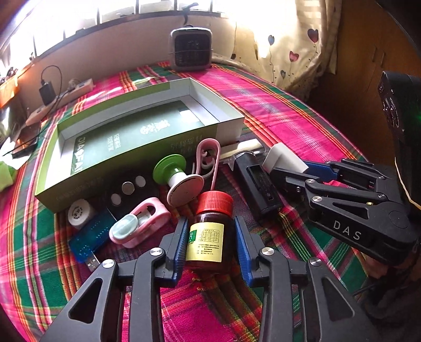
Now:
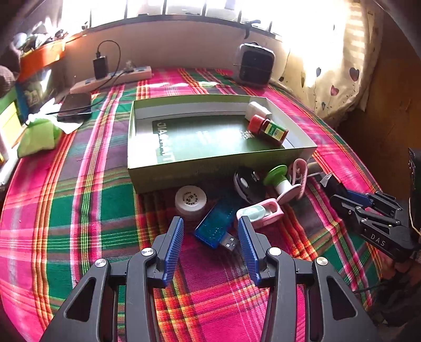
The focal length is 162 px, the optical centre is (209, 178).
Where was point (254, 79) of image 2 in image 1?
[193, 62]
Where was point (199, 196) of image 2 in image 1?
[84, 209]
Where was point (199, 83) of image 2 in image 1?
[132, 83]
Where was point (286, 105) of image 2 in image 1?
[229, 80]
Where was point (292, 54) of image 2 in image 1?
[240, 27]
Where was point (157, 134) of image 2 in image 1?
[76, 151]
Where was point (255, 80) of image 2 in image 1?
[194, 63]
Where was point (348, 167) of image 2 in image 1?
[310, 134]
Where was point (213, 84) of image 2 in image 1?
[147, 80]
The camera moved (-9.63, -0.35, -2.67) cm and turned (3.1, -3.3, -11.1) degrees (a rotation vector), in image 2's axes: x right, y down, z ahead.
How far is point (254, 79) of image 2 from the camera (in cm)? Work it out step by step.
Same point in image 1: (193, 62)
Lens distortion: too large to triangulate
Depth ~ 40.0 cm
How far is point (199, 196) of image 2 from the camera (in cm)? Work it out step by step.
Same point in image 1: (84, 209)
Lens distortion: too large to triangulate
Depth ~ 13.9 cm
